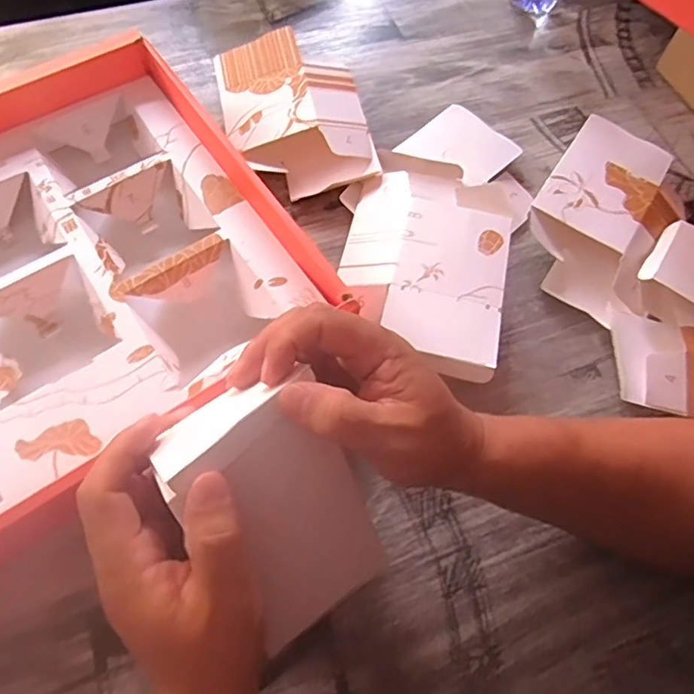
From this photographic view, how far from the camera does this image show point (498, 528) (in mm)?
399

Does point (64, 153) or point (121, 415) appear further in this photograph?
point (64, 153)

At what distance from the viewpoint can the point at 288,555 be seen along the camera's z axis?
0.346 m

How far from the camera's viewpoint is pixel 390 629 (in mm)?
375

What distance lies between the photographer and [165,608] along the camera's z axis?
26.4cm

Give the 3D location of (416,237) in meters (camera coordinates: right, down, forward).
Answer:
(0.054, -0.087, 0.438)

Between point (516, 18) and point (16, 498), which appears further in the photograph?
point (516, 18)

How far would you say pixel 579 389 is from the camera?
0.439 m

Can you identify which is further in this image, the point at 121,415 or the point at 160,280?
the point at 160,280

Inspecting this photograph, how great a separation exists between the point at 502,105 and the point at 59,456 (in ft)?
1.637

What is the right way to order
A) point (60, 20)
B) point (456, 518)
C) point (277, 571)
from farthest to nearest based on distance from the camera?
1. point (60, 20)
2. point (456, 518)
3. point (277, 571)

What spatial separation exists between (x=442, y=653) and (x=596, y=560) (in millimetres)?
117

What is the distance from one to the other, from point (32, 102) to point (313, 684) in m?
0.496

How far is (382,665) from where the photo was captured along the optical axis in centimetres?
36.9

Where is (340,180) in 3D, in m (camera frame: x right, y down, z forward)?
(-0.006, -0.150, 0.493)

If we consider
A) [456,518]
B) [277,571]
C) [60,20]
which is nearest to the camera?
[277,571]

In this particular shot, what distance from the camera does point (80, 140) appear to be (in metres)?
0.493

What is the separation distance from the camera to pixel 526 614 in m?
0.380

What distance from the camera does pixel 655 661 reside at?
0.375 meters

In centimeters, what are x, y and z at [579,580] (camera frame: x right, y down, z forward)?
(15.1, 14.9, 38.7)

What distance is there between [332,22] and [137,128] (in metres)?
0.262

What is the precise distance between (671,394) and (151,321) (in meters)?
0.382

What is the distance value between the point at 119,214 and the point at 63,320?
95mm
